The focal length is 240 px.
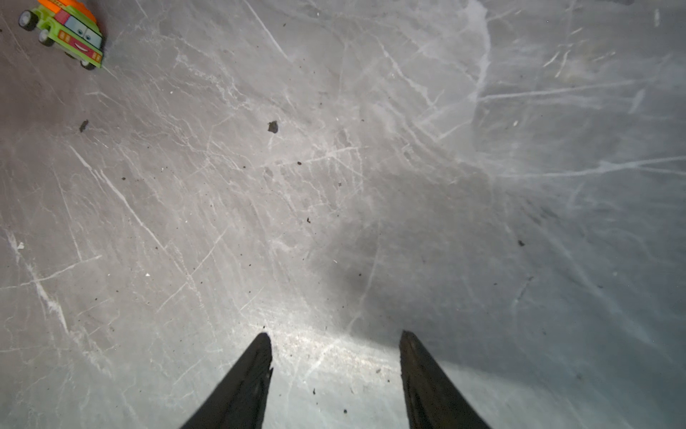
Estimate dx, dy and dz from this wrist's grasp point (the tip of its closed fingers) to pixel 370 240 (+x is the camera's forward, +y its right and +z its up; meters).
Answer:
(0.040, 0.021, 0.034)

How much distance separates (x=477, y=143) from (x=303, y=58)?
11.2cm

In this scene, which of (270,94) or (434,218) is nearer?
(434,218)

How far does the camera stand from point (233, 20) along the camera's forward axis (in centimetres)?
16.4

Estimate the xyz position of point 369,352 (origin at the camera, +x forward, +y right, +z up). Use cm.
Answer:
(13.1, 1.9, -7.4)

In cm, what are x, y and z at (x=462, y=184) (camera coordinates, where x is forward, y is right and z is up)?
(12.5, 6.6, 1.1)

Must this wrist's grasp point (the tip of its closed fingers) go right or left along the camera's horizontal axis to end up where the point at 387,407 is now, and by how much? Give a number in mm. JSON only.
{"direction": "right", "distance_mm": 29}

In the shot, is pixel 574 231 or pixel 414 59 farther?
pixel 414 59

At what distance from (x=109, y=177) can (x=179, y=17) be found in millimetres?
123

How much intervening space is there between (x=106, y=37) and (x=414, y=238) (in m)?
0.27

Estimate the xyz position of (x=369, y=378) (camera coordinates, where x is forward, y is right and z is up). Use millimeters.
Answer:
(130, 19, -86)

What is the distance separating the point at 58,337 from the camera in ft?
0.61

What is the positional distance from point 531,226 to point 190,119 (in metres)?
0.21

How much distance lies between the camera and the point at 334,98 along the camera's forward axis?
0.14 meters

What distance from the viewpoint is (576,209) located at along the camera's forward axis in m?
0.11

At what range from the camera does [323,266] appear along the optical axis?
0.458ft

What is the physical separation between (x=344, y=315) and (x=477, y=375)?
0.07 metres

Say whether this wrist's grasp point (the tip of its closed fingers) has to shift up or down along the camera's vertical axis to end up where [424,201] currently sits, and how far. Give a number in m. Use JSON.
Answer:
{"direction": "up", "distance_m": 0.054}

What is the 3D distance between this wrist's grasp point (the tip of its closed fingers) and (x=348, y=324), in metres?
0.04

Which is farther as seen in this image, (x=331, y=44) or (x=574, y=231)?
(x=331, y=44)

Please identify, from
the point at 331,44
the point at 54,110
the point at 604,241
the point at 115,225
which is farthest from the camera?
the point at 54,110

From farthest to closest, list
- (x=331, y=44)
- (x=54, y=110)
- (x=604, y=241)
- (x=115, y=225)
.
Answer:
(x=54, y=110) > (x=115, y=225) > (x=331, y=44) > (x=604, y=241)

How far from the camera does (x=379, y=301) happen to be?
5.16 inches

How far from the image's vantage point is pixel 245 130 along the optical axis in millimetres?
157

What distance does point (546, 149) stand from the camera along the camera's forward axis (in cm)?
11.7

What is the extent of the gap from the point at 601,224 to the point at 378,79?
127 millimetres

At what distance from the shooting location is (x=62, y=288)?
0.19m
